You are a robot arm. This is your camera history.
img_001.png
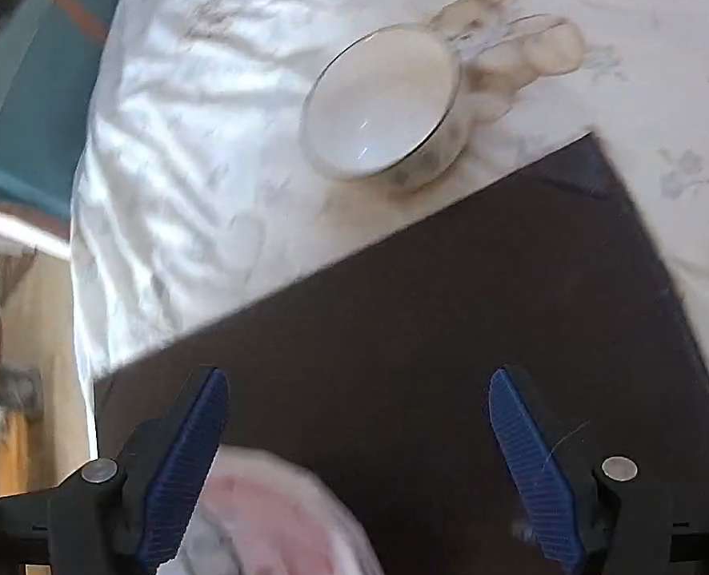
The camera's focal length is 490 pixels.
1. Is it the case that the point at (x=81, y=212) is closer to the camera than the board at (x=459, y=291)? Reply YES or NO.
NO
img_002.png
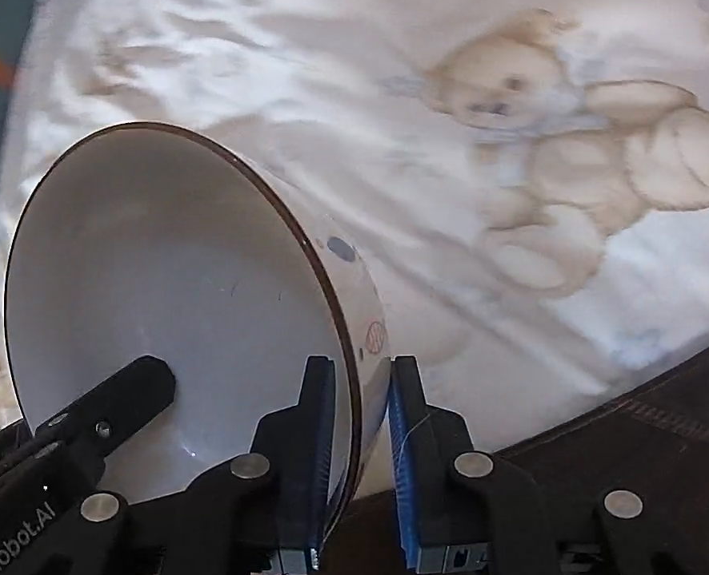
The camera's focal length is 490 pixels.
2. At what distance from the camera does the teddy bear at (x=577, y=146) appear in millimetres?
167 mm
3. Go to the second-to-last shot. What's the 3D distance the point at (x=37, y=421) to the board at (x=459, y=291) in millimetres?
1776 mm
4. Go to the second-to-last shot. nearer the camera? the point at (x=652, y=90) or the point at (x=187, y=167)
the point at (x=652, y=90)
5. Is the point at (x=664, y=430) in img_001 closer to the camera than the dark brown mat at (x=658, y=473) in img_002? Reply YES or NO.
NO
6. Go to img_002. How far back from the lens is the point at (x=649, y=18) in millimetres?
150 mm
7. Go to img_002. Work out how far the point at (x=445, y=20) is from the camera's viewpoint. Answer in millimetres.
209 mm
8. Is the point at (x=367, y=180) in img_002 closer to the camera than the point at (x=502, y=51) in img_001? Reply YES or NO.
YES
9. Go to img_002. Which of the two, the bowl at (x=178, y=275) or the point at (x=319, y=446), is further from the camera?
the bowl at (x=178, y=275)
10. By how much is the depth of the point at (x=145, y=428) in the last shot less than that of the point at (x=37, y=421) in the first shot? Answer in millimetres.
1333 mm
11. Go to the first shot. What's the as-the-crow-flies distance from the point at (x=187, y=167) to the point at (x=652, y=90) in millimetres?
413 mm
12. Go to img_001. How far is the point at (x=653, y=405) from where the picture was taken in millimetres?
203 mm
